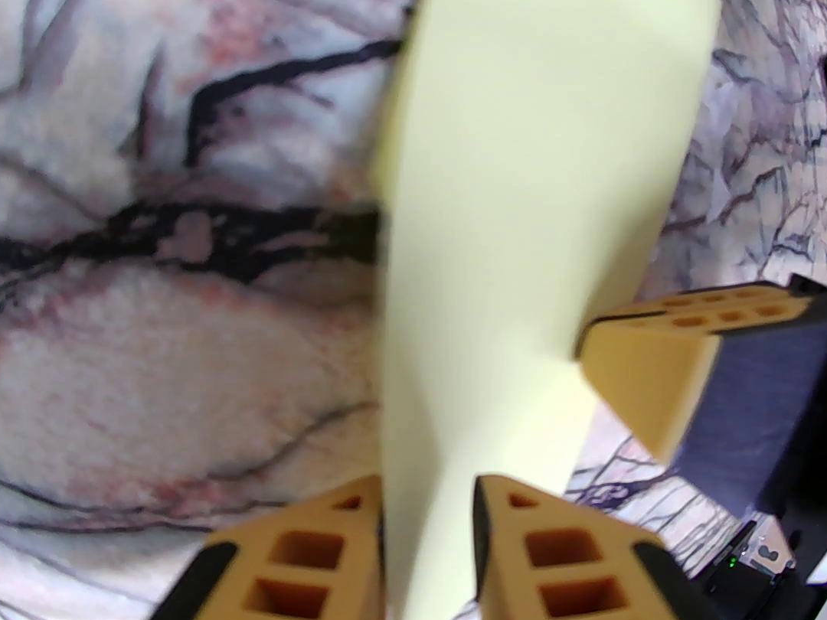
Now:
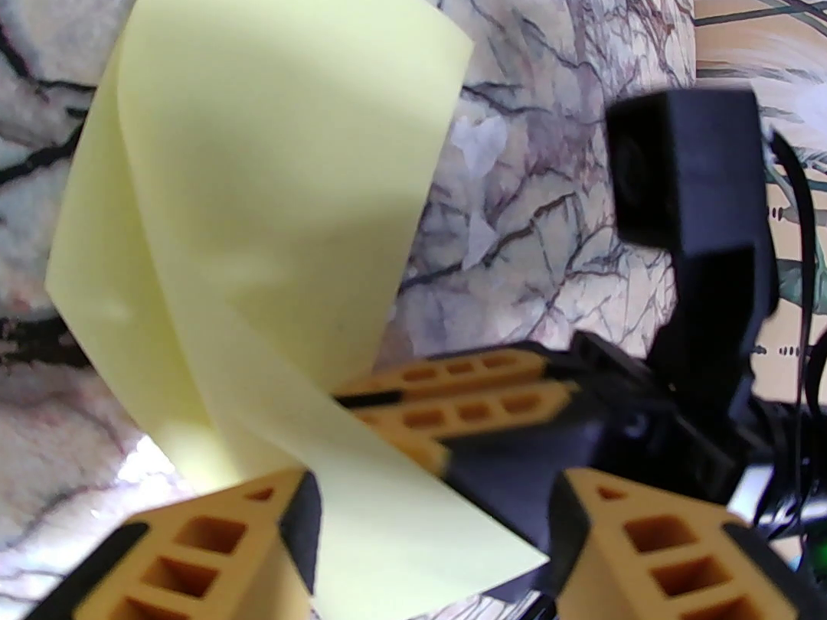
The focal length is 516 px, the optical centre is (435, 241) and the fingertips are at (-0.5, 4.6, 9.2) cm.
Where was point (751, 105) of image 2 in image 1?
out of view
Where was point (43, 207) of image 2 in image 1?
[375, 98]
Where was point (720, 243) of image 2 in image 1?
out of view
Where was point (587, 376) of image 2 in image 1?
[818, 295]
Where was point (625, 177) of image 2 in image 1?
out of view
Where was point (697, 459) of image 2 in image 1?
out of view
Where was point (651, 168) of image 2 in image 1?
out of view
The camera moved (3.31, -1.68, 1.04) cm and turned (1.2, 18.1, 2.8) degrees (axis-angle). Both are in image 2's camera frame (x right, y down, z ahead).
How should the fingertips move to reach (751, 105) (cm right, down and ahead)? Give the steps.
Same point in image 1: out of view, so can't triangulate
Depth by eye ≈ 10.6 cm
Right of the camera ≈ 7.9 cm
Down from the camera ≈ -3.4 cm
Offset = (right, down, depth) - fingertips = (7.9, -3.4, 10.6) - (-0.5, 4.6, 9.2) = (8.4, -8.0, 1.4) cm
Between the fingers? no
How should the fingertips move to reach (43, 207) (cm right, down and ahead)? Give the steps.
Same point in image 1: (375, 98)
Lens distortion: too large to triangulate
Depth by eye ≈ 7.3 cm
Right of the camera ≈ -7.3 cm
Down from the camera ≈ -0.6 cm
Offset = (right, down, depth) - fingertips = (-7.3, -0.6, 7.3) - (-0.5, 4.6, 9.2) = (-6.8, -5.2, -1.9) cm
Between the fingers? no
